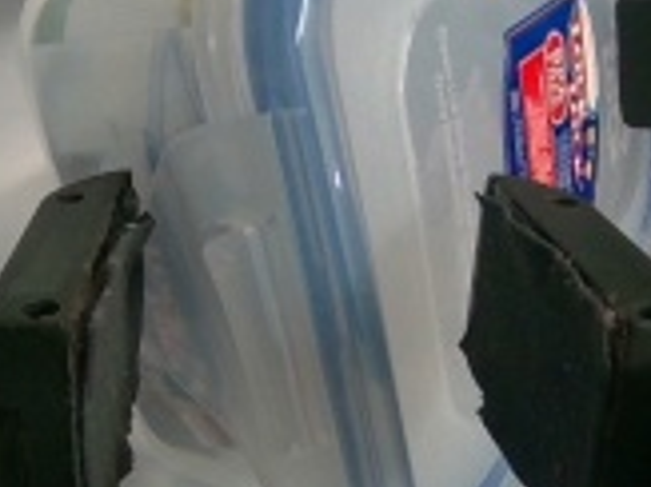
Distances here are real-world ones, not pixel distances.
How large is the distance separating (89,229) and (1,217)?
5.3 centimetres

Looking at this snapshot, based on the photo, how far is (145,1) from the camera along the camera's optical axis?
10.0 centimetres

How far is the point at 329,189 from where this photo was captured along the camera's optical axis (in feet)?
0.285

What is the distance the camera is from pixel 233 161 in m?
0.088

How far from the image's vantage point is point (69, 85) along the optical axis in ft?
0.366

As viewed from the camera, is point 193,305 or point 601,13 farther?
point 601,13

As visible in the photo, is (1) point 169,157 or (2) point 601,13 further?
(2) point 601,13

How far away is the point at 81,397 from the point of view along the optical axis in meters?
0.074

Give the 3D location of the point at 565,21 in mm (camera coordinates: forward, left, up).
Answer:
(138, -37, 34)

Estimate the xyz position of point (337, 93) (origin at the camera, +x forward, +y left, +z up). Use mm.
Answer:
(86, -1, 15)

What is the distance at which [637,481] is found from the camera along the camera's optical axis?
79 millimetres

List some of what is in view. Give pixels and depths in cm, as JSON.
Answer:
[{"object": "blue-rimmed lid", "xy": [417, 117], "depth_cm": 10.1}, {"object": "side clip", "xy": [221, 237], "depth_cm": 9.1}]

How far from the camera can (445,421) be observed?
0.107 meters

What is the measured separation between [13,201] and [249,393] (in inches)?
2.45

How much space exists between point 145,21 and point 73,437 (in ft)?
0.165

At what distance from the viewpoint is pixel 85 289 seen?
78 millimetres

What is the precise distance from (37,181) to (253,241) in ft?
0.215

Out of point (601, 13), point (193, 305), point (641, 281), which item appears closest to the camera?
point (641, 281)
